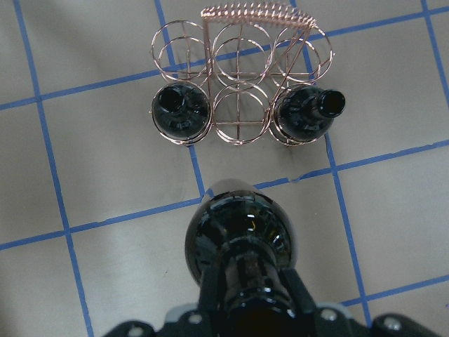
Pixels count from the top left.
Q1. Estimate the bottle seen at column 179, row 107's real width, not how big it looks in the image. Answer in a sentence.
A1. A grasp on the bottle seen at column 179, row 107 requires a jaw opening of about 7.4 cm.

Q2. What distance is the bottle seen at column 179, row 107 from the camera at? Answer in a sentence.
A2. Seen from the camera, the bottle seen at column 179, row 107 lies at a depth of 31.9 cm.

